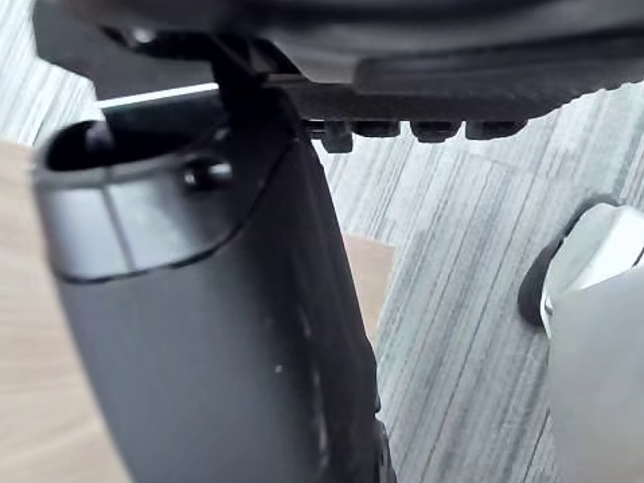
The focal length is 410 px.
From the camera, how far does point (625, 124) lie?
484 mm

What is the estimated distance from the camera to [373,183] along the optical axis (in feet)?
2.124

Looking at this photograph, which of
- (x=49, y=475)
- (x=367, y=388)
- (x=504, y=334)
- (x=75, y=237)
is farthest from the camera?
(x=504, y=334)

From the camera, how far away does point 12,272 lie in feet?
0.636

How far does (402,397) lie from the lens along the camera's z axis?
1.931 ft

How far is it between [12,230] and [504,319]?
1.721 ft

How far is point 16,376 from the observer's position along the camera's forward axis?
8.10 inches

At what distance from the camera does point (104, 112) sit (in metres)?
0.054

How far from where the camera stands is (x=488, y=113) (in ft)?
0.237

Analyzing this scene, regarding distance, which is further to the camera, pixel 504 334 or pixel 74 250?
pixel 504 334

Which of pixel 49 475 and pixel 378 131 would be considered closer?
pixel 378 131

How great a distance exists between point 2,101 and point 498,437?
4.228 ft

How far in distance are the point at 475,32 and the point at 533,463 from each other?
0.605m

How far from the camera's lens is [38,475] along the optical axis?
22.5cm

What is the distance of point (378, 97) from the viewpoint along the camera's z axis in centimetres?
6.8

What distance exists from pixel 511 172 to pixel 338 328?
1.848ft

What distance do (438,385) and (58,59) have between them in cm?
59.3

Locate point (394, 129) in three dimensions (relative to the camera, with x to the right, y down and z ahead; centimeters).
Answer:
(1.8, -2.7, 9.6)

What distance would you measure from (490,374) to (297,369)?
0.558 metres

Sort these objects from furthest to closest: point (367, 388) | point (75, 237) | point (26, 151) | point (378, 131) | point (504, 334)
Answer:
point (504, 334) > point (26, 151) > point (378, 131) > point (367, 388) > point (75, 237)

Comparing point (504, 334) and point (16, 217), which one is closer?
point (16, 217)

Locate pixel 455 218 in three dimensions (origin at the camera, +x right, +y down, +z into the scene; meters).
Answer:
(0.196, -0.033, 0.578)

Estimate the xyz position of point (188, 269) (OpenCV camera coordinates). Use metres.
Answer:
(-0.015, 0.003, 0.048)
